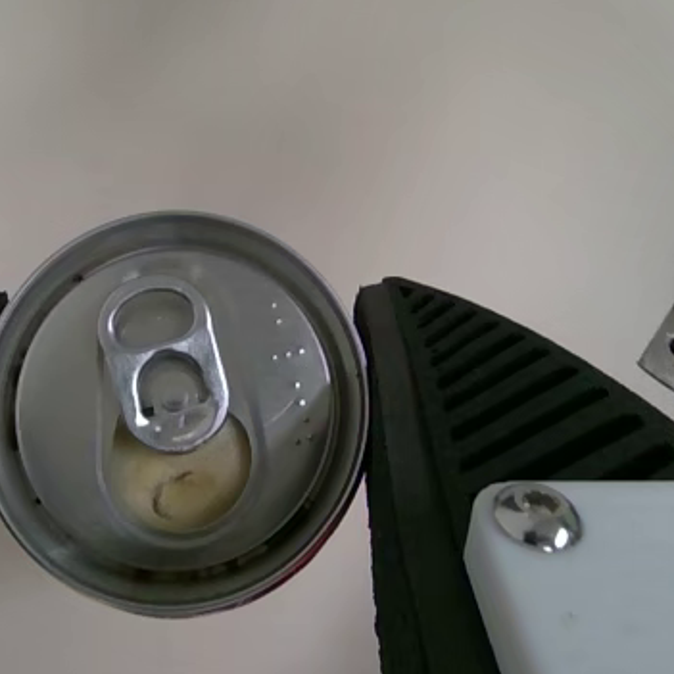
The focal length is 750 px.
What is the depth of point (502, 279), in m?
0.309
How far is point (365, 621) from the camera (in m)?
0.258
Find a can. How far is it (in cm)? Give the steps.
Location: (171, 379)
Edge pixels: (172, 214), (172, 615)
Span in the image = 615 − 214 = 401 px
Physical span ≈ 5.7 cm
Distance from the camera = focal length × physical span ÷ span in the image = 750 × 5.7 ÷ 401 = 10.7 cm
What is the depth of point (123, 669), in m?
0.249
